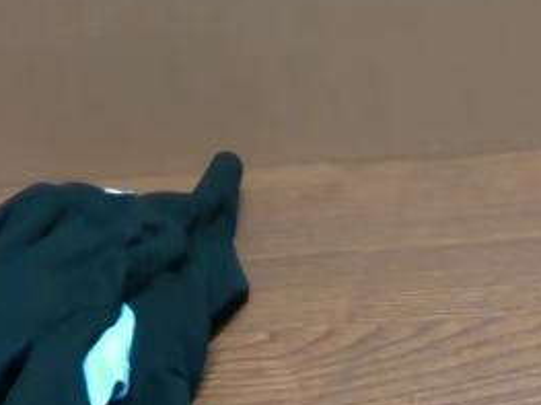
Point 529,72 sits 55.7 cm from the camera.
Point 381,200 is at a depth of 54.2 cm.
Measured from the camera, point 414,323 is 38.8 cm away.
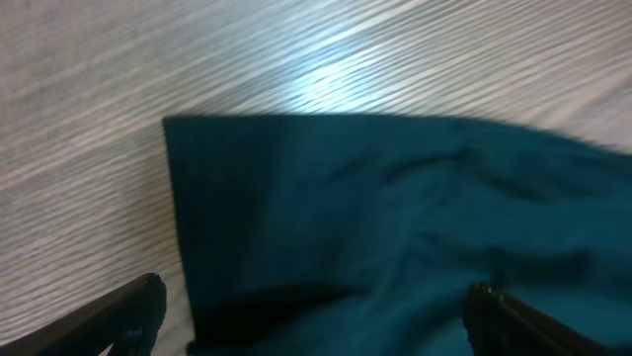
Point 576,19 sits 21.5 cm from the camera.
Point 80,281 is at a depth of 19.9 cm.
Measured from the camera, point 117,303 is 7.3 cm away.
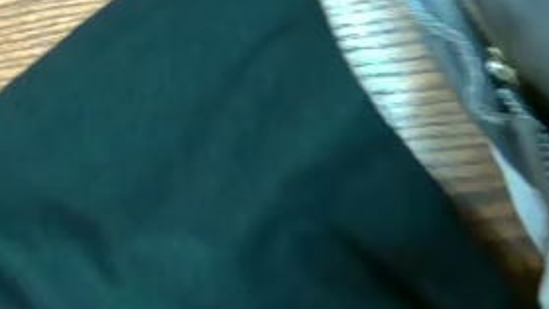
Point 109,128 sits 23.4 cm from the camera.
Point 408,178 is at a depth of 21.4 cm.
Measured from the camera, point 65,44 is 23.8 cm away.
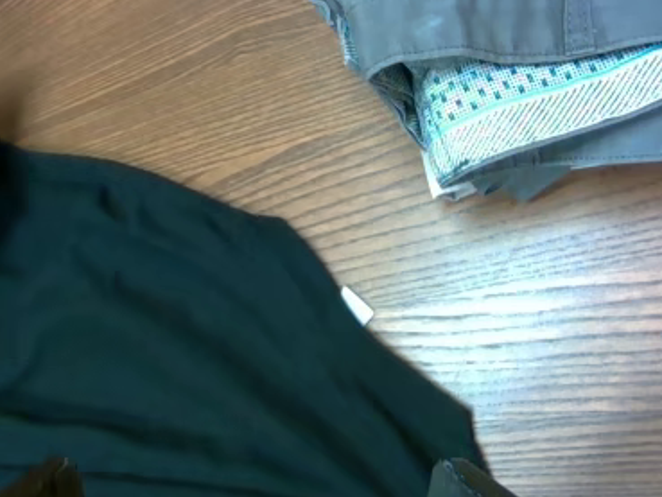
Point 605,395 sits 31.9 cm from the camera.
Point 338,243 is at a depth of 38.5 cm.
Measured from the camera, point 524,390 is 33.2 cm away.
